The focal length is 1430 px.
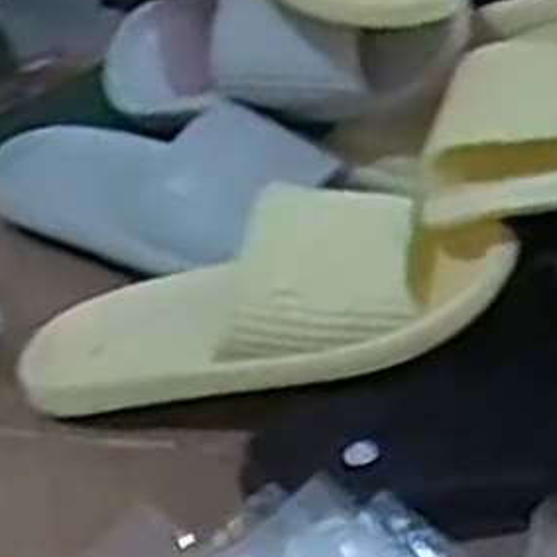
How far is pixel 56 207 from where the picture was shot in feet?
2.86

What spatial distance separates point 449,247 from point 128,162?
0.21m

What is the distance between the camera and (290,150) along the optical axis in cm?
83.0

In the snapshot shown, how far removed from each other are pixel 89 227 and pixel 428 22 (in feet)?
0.76

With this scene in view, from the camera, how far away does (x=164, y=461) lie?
2.490ft

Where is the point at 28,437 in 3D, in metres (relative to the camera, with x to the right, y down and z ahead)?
(-0.131, 0.084, 0.765)

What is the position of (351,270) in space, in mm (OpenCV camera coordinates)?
(35, -4, 684)

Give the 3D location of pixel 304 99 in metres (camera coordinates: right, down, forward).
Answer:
(0.016, -0.105, 0.850)

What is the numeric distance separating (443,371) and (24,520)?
23.2 cm

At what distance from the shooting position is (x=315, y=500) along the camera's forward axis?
0.59 meters

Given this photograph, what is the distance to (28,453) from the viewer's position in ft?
2.50

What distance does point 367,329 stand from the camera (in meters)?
0.69

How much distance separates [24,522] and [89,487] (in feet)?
0.12

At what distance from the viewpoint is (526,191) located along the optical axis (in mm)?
718

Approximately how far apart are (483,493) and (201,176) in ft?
0.83

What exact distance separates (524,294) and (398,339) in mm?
65

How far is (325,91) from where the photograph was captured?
2.741 ft

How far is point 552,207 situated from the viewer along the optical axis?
2.335 ft
